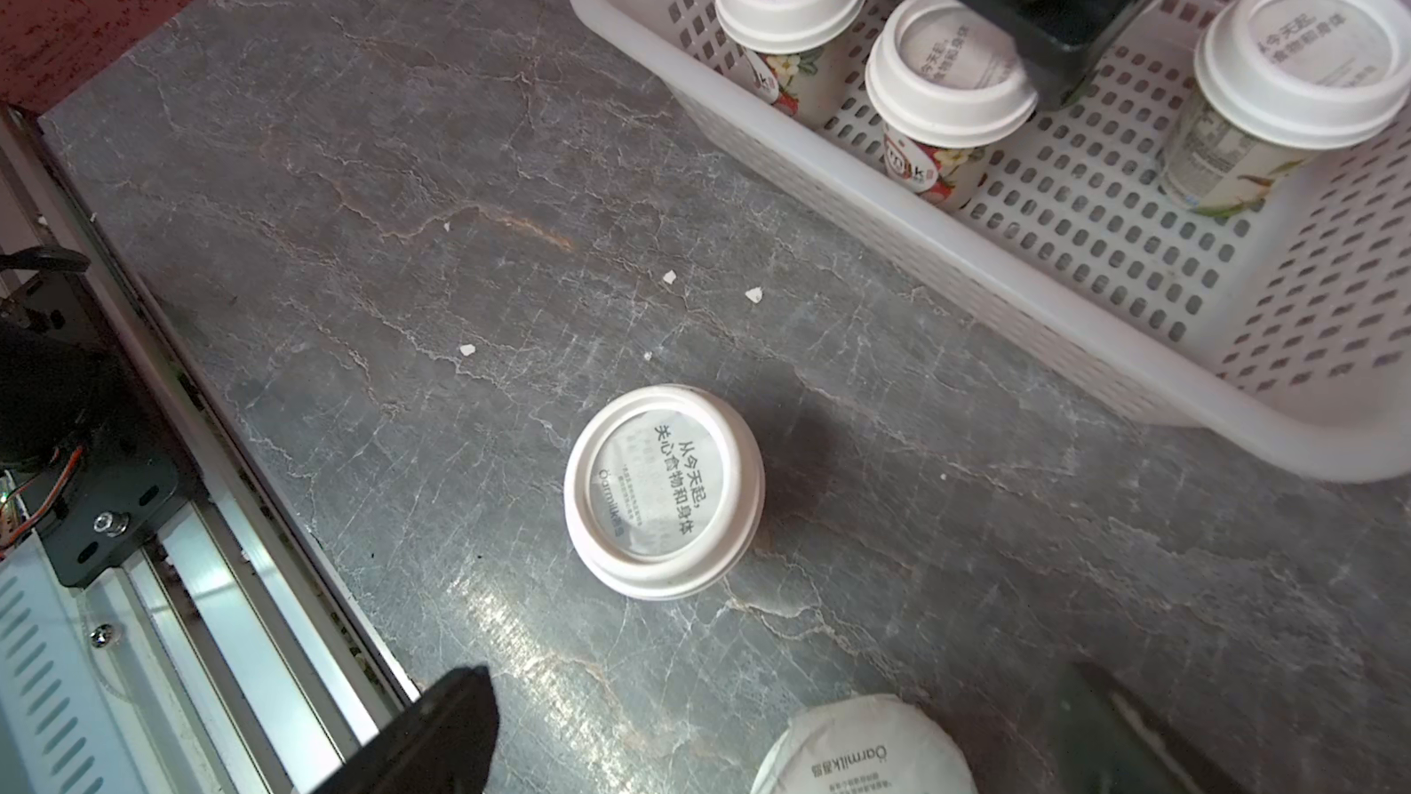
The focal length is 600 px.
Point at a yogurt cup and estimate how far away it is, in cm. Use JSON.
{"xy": [948, 85], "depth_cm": 25.0}
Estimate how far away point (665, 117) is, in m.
0.366
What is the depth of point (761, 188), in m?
0.339
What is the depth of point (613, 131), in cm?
36.7
